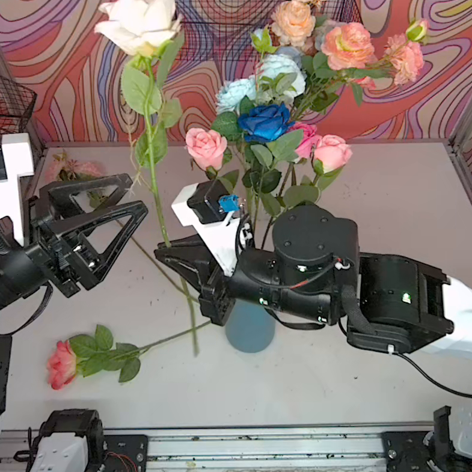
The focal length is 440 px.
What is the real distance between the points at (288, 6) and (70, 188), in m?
0.493
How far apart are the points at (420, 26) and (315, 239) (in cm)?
42.9
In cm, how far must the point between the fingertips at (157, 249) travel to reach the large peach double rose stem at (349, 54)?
41.4
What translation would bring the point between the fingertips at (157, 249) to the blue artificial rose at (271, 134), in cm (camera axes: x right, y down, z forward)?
13.8, -14.1, 8.2
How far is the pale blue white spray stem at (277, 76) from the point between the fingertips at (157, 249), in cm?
30.5
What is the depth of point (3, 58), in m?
1.044
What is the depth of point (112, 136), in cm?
125.5
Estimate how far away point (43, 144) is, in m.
1.258
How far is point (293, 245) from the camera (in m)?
0.361
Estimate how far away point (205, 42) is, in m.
1.049
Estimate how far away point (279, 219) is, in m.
0.382
